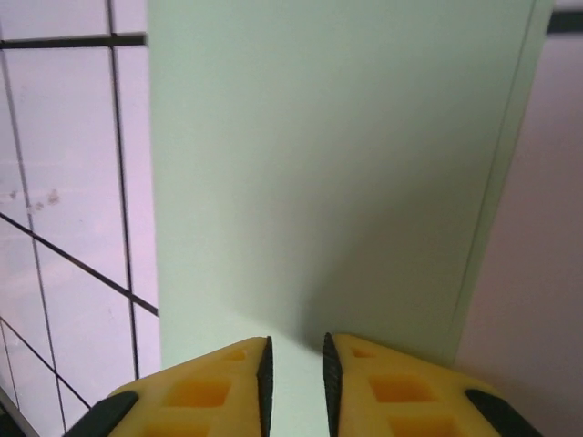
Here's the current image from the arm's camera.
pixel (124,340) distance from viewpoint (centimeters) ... 16.9
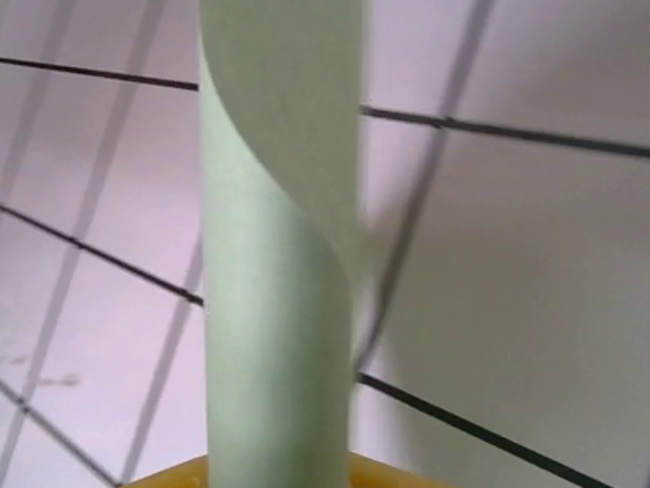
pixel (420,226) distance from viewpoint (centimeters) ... 24.4
